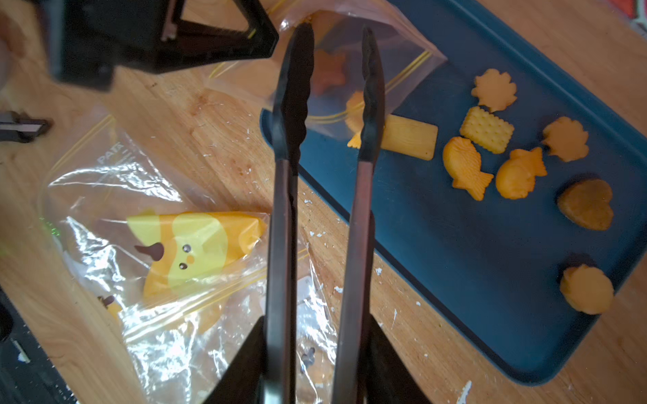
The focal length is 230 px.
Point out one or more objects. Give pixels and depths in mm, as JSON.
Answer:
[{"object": "blue tray", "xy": [456, 279], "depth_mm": 244}]

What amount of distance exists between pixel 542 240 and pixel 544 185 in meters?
0.06

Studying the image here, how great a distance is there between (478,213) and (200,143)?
31.3 centimetres

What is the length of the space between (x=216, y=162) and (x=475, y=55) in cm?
31.3

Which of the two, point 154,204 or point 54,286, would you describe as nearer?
point 154,204

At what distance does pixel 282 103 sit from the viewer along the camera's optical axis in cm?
9.3

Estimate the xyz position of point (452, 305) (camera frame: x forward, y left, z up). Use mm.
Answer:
(243, -132, -99)

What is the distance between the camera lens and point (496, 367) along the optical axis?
0.23 meters

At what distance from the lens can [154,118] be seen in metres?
0.26

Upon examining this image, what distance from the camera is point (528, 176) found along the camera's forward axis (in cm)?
23.6

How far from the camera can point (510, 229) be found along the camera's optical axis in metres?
0.25

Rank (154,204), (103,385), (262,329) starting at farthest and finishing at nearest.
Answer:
(103,385) > (154,204) > (262,329)

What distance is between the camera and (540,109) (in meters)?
0.26

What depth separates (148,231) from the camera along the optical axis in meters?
0.20

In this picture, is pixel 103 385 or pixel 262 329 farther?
pixel 103 385

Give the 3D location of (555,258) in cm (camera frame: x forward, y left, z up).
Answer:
(24.7, -23.9, -5.4)

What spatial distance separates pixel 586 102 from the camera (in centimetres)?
25.4

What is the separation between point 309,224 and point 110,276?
0.19 meters
